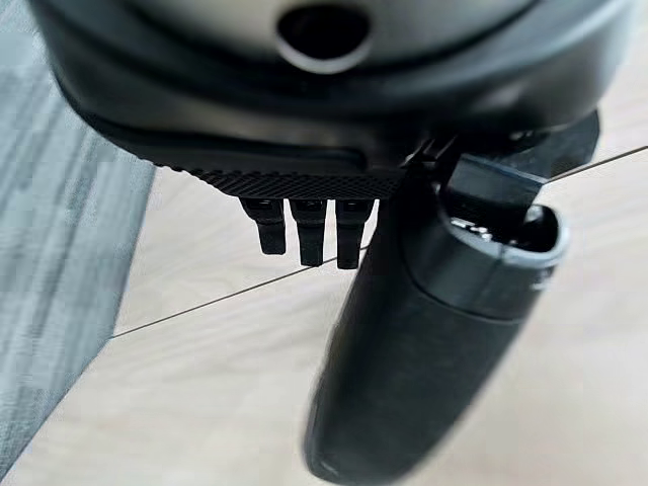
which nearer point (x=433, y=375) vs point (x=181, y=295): Point (x=433, y=375)
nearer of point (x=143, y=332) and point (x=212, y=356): Point (x=212, y=356)
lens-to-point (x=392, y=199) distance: 67 millimeters
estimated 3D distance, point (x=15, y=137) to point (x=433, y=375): 751 millimeters
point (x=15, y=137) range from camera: 503 millimeters
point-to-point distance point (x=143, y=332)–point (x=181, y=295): 83 millimeters
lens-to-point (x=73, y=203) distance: 550 millimeters
